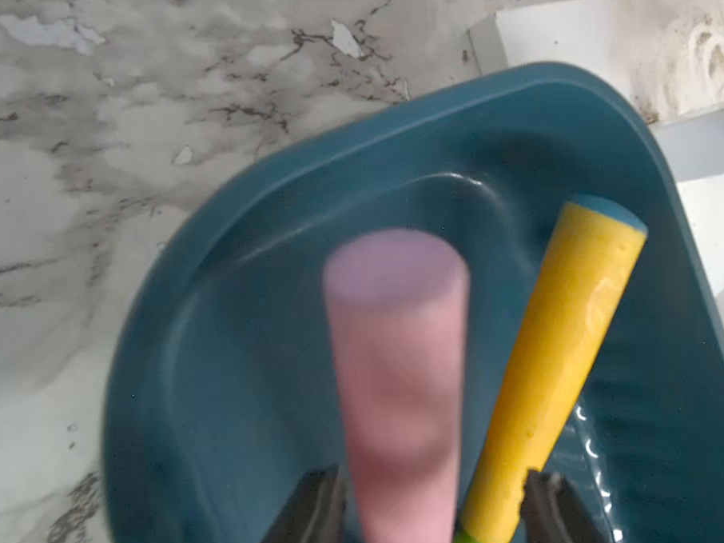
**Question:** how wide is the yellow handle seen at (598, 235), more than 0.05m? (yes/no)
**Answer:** No

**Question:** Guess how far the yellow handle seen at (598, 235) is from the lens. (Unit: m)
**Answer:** Roughly 0.137m

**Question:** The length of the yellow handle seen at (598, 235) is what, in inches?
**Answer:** Roughly 3.7in

